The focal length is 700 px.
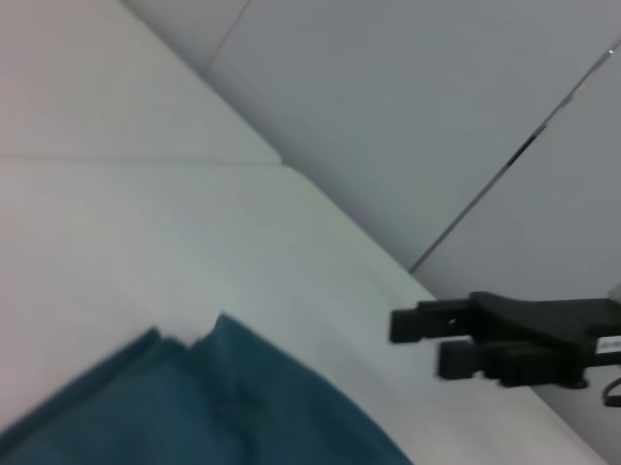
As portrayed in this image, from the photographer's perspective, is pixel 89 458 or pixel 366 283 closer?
pixel 89 458

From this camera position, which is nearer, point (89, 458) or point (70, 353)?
point (89, 458)

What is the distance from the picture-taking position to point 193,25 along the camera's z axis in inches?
36.82

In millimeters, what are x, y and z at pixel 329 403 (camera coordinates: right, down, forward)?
(11, 97, 399)

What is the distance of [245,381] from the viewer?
382 mm

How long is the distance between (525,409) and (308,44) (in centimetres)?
48.5

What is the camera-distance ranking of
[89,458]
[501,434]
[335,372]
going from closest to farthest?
[89,458] < [335,372] < [501,434]

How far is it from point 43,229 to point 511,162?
52.1 centimetres

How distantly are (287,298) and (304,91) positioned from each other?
1.253ft

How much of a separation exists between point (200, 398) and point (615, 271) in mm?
533

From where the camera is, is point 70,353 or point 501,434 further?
point 501,434

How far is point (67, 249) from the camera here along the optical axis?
43.3cm

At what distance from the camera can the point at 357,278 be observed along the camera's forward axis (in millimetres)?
696

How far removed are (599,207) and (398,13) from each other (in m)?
0.308

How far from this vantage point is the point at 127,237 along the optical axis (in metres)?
0.489

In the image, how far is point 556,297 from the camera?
2.517ft

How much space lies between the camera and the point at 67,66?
0.669m

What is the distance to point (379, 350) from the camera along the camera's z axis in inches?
23.61

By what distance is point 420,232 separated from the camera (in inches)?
32.49

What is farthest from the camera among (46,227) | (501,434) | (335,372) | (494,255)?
(494,255)

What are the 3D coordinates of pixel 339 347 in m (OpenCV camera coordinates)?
(0.023, 0.091, 0.558)

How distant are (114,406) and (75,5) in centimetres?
64.0

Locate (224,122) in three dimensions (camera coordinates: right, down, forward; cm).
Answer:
(-10.1, -12.9, 82.3)
